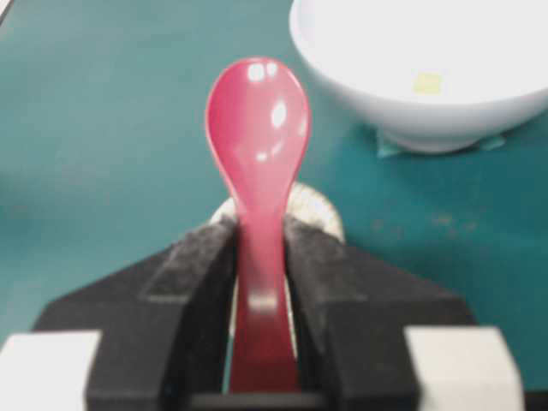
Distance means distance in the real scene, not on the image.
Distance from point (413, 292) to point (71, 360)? 5.3 cm
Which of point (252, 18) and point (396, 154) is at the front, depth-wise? point (396, 154)
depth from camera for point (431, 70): 32.0 cm
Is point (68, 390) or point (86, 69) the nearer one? point (68, 390)
